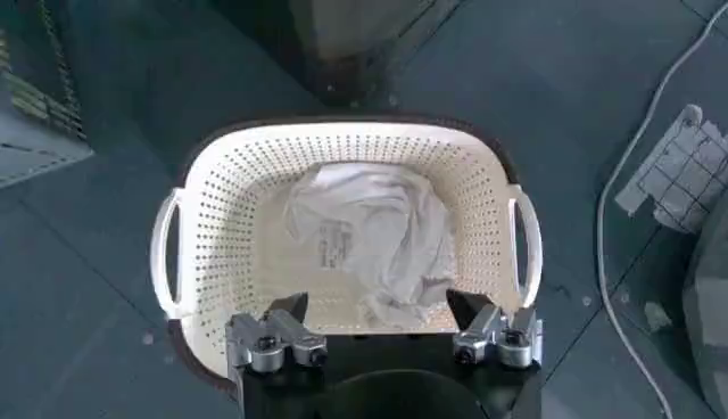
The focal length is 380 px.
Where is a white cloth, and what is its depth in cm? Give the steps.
Position in the image: (370, 205)
Edge pixels: (322, 166), (441, 301)
Size in pixels = √((441 - 322)² + (301 - 166)²) = 180 px
Actual size ≈ 24.5 cm
Depth = focal length × actual size / size in pixels = 380 × 24.5 / 180 = 51.7 cm
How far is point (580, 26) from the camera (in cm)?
57.4
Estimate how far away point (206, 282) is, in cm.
46.1
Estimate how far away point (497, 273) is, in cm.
42.2
